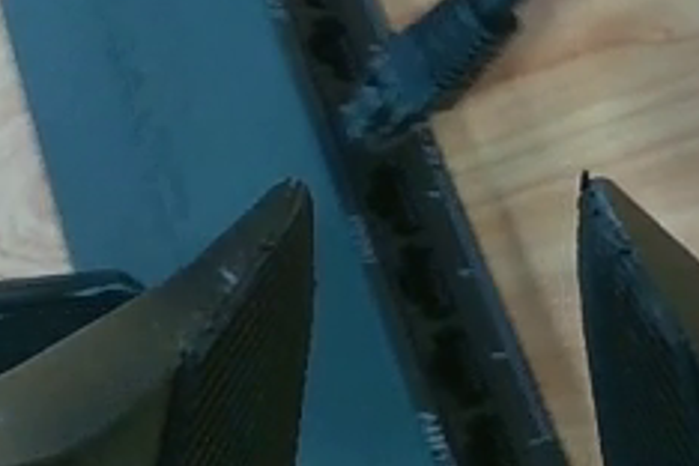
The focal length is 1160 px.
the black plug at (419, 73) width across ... 0.6 in
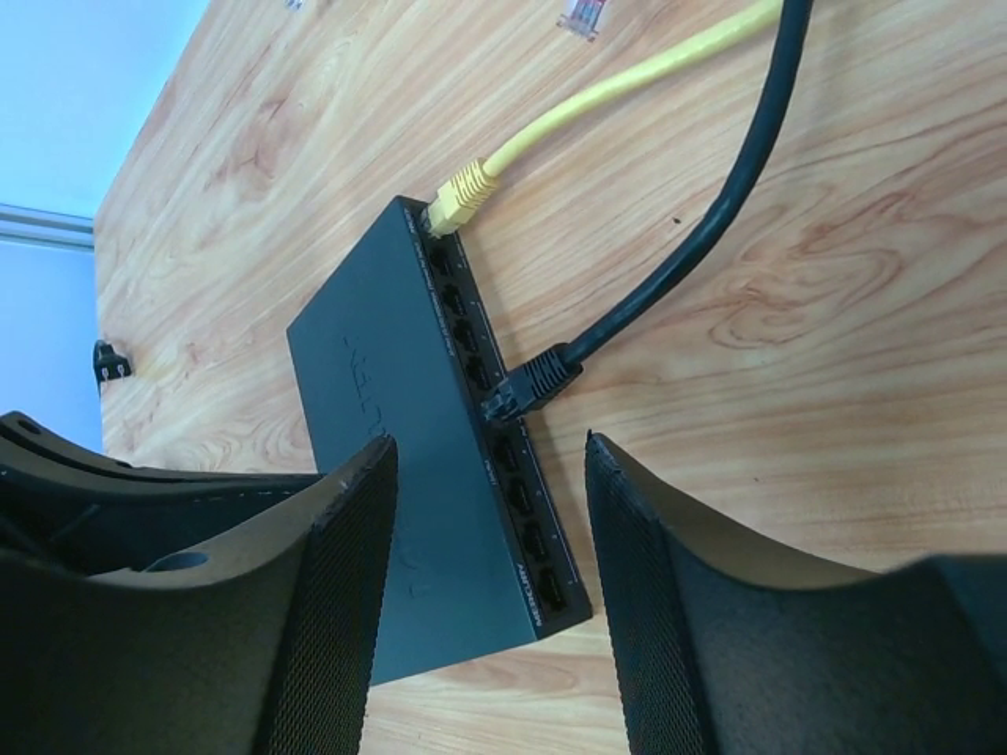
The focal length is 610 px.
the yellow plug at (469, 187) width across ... 0.6 in
